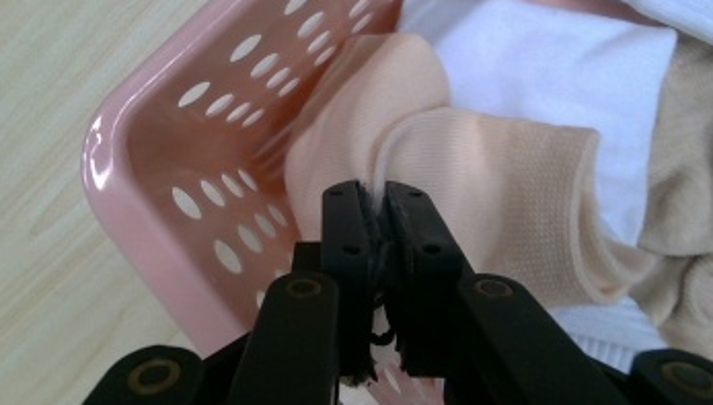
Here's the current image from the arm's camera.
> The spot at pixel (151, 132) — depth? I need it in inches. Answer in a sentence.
The estimated depth of the spot at pixel (151, 132) from the camera is 3.6 inches.
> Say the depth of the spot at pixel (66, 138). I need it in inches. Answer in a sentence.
Looking through the camera, the spot at pixel (66, 138) is about 6.6 inches away.
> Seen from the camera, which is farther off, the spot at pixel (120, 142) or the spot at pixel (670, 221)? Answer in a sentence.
Looking at the spot at pixel (120, 142) and the spot at pixel (670, 221), the one further back is the spot at pixel (670, 221).
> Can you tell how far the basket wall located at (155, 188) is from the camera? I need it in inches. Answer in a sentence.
The basket wall located at (155, 188) lies at roughly 3.5 inches from the camera.
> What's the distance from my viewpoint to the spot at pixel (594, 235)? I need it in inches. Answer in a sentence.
The distance from the camera to the spot at pixel (594, 235) is 4.3 inches.
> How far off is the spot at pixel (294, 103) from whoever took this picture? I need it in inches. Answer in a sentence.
Seen from the camera, the spot at pixel (294, 103) lies at a depth of 6.1 inches.
